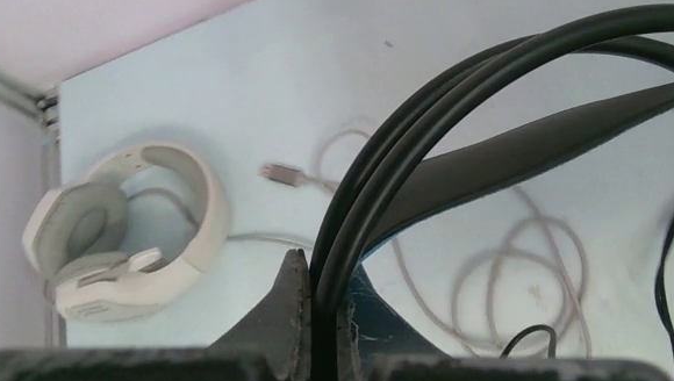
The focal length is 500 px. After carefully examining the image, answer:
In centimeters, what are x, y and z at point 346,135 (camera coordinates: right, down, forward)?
(1.0, -5.9, 53.9)

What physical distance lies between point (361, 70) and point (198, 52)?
0.22 meters

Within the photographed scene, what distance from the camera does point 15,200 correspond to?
0.65 metres

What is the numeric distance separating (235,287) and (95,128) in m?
0.30

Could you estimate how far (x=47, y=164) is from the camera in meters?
0.70

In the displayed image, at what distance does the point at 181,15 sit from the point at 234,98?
144 mm

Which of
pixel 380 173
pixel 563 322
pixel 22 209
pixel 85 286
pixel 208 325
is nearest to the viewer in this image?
pixel 380 173

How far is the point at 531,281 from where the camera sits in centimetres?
44.2

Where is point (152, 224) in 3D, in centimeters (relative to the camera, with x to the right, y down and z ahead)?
(-21.2, 4.0, 57.3)

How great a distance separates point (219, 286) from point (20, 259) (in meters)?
0.30

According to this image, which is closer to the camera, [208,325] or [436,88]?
[436,88]

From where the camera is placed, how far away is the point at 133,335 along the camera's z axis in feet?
1.77

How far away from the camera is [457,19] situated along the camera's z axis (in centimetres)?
54.3

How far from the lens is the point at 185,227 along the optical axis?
0.56 meters

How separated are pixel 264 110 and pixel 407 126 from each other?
18.66 inches

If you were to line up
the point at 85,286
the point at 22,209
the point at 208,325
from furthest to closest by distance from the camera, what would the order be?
the point at 22,209 → the point at 208,325 → the point at 85,286

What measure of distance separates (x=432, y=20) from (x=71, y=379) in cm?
57.0

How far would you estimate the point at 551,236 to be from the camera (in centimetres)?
44.7

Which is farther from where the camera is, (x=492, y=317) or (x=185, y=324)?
(x=185, y=324)

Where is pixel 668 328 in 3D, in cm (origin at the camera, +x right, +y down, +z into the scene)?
(26.9, 11.2, 40.0)

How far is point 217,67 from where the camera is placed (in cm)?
61.8

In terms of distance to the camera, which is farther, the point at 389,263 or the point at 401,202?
the point at 389,263

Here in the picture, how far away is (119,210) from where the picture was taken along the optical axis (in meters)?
0.56
